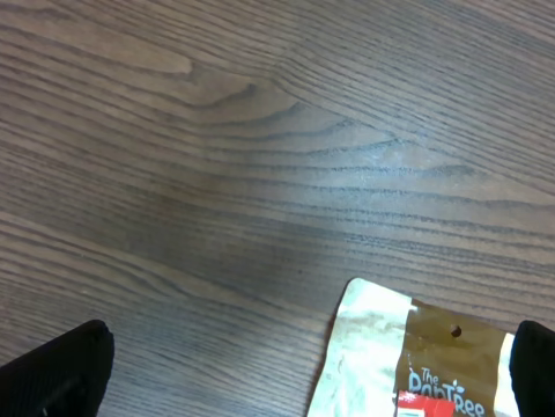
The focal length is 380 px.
Q1. How far off is the bag at (433, 359) from pixel (393, 206)? [millimetres]
A1. 99 mm.

Q2. Please report the distance between the lens and the bag at (433, 359). [millimetres]
A2. 228 mm.

Q3. Let me know the depth of pixel (265, 358). [millimetres]
A3. 243 mm.

